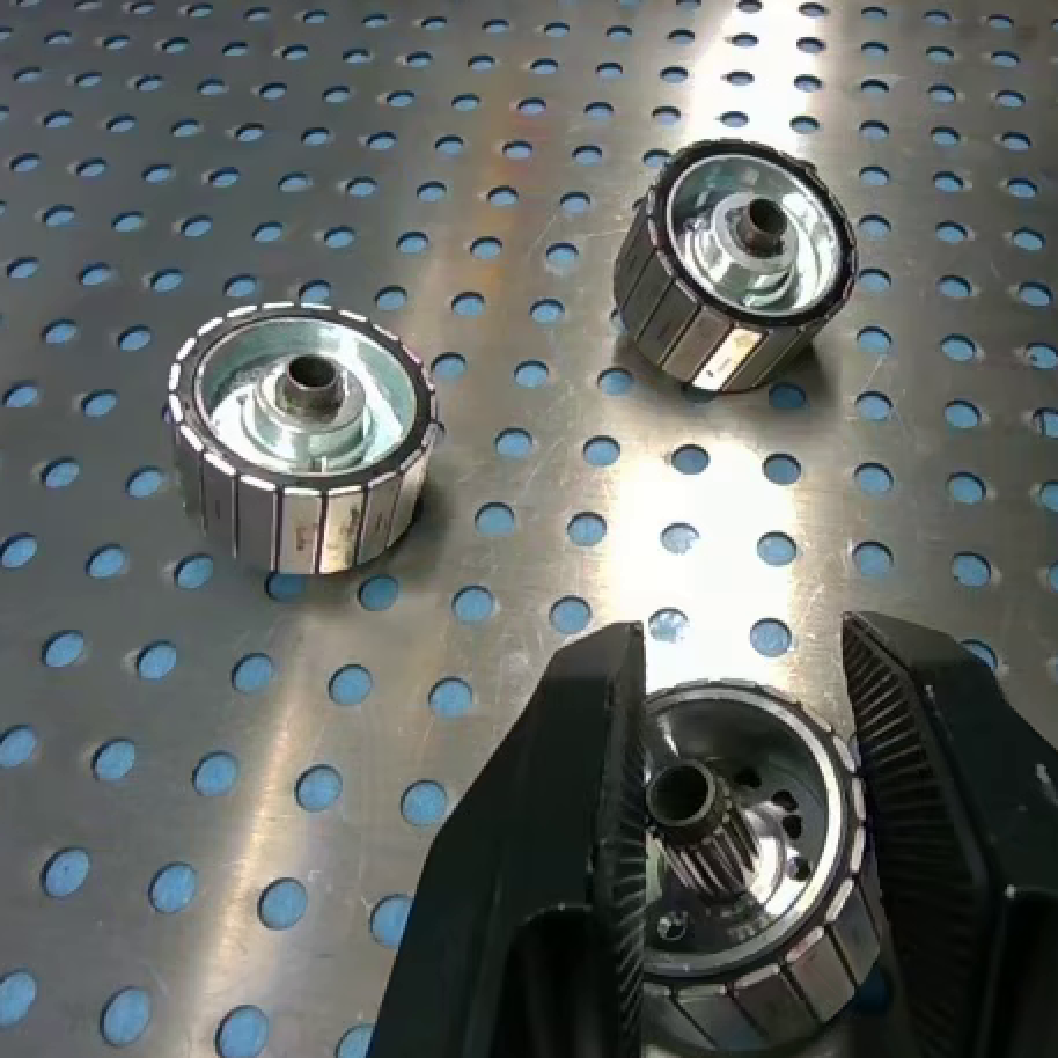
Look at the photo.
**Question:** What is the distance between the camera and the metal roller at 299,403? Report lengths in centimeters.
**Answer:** 13.1 centimeters.

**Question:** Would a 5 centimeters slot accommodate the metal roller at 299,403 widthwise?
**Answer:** Yep.

